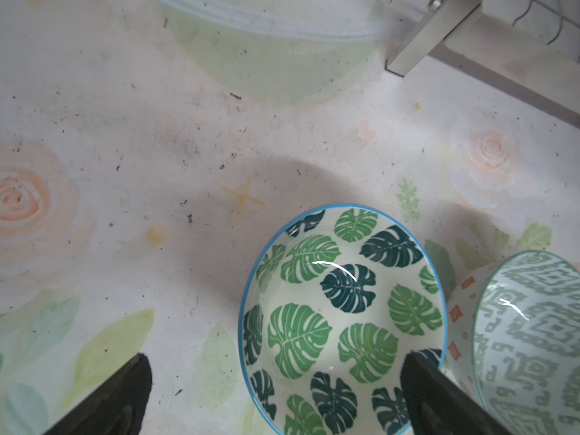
Which way is the floral bowl at (343, 302) from the gripper, left or right? I'd say right.
In the approach direction, what's the distance between the fingertips and the floral bowl at (343, 302) in millimetres? I'd say 83 mm.
